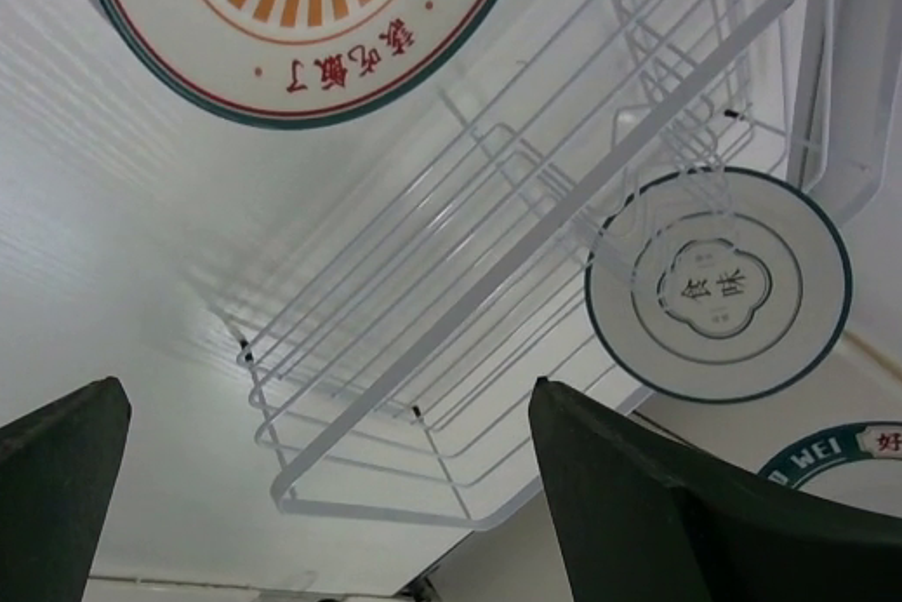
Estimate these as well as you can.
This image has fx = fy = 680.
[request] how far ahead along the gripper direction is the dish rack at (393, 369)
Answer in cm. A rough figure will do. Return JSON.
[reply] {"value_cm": 11}
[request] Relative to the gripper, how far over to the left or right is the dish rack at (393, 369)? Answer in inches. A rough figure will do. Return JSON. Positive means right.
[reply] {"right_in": 1}
